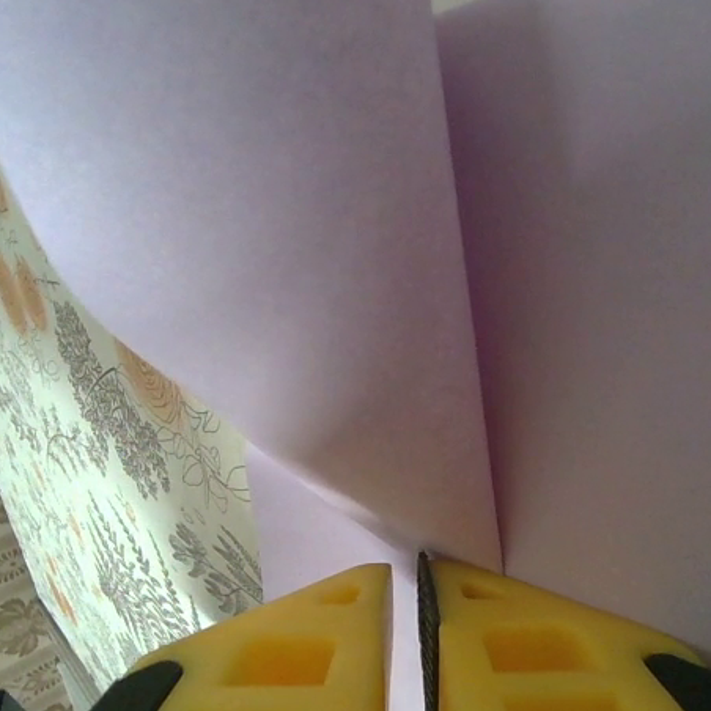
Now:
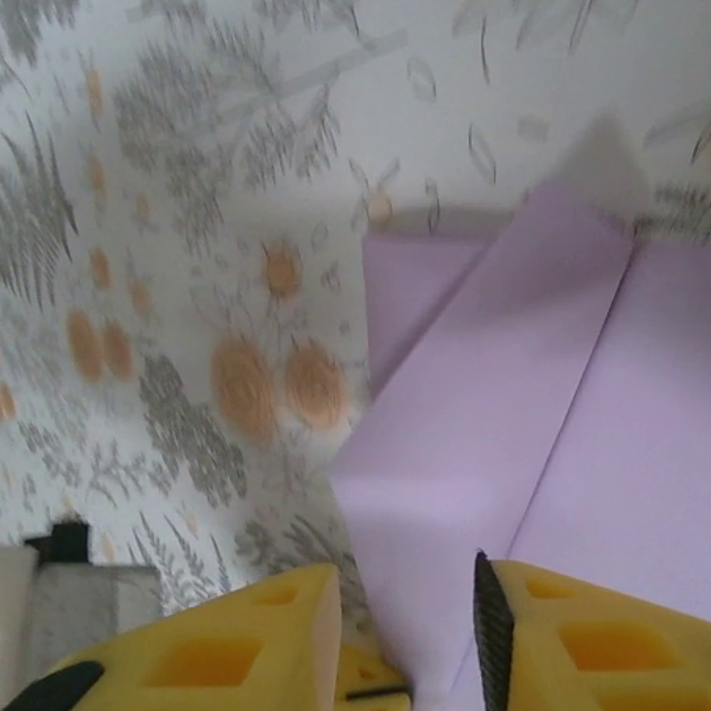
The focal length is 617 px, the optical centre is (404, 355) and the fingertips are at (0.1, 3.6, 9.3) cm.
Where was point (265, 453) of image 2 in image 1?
[178, 438]
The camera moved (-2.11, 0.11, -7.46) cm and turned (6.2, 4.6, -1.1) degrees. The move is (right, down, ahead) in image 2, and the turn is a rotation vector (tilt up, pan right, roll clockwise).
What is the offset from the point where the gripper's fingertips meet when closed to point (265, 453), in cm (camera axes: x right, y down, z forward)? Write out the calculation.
Match in image 1: (178, 438)
Lens distortion: small
With the camera's turn undone = (178, 438) rotated by (-6.2, -4.6, 1.1) degrees = (112, 506)
Disparity in x = 112 - 265 = -153 px
Pixels from centre = 112 - 404 = -292 px
Depth = (focal length * move right - pixels from centre * move ahead) / disparity = (617 * (-2.11) - (-292) * (-7.46)) / (-153) = (-1301.87 - 2178.32) / (-153) = -3480.19 / (-153) = 22.7 cm
Right of the camera = (x - centre x) * depth / focal length = (265 - 404) * 22.7 / 617 = -5.1 cm
Down from the camera = (y - centre y) * depth / focal length = (453 - 355) * 22.7 / 617 = 3.6 cm
Offset = (right, down, depth) - fingertips = (-5.1, 3.6, 22.7) - (0.1, 3.6, 9.3) = (-5.2, 0.0, 13.4) cm
Between the fingers? no
